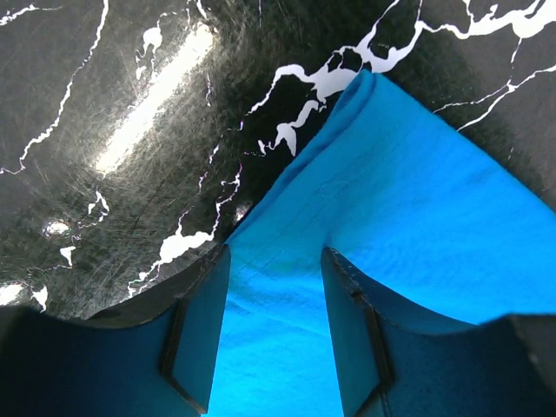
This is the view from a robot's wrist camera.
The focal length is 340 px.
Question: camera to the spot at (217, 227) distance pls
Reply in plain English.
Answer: The spot at (217, 227) lies at roughly 15.1 cm from the camera.

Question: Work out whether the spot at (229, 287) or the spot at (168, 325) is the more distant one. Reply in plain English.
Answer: Of the spot at (229, 287) and the spot at (168, 325), the camera is farther from the spot at (229, 287).

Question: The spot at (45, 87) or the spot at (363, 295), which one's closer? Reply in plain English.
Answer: Between the spot at (363, 295) and the spot at (45, 87), the one that comes first in depth is the spot at (363, 295).

